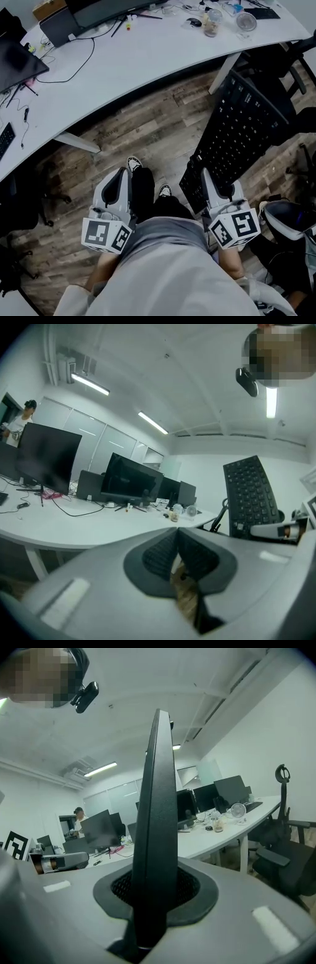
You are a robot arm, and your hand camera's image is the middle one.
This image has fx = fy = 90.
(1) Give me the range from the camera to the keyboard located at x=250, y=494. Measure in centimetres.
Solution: About 17 cm.
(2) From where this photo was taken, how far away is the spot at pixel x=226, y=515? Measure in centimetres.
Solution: Roughly 210 cm from the viewpoint.
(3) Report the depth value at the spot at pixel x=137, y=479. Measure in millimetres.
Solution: 932 mm, roughly.
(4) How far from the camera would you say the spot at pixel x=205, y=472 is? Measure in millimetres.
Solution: The camera is 2954 mm from the spot at pixel x=205, y=472.
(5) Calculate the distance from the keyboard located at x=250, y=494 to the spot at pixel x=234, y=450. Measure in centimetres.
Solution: Roughly 343 cm in a straight line.
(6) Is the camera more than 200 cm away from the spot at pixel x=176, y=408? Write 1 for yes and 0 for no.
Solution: 1
